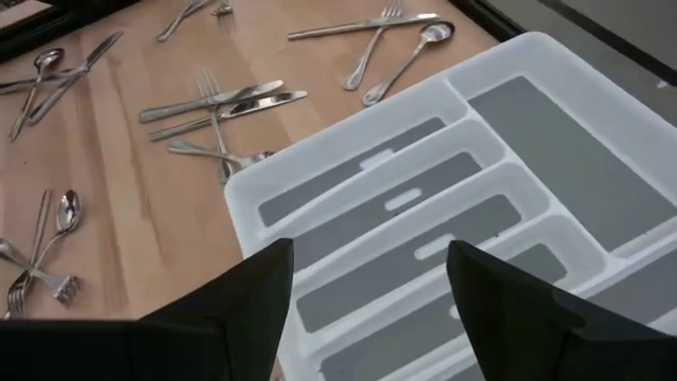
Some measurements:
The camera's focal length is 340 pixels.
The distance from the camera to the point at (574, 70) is 358 millimetres.
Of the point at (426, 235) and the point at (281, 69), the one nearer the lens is the point at (426, 235).
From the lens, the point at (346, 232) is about 343 millimetres away.
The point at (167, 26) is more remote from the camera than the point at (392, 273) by 264 millimetres.
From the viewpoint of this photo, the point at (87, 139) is 483 millimetres away.
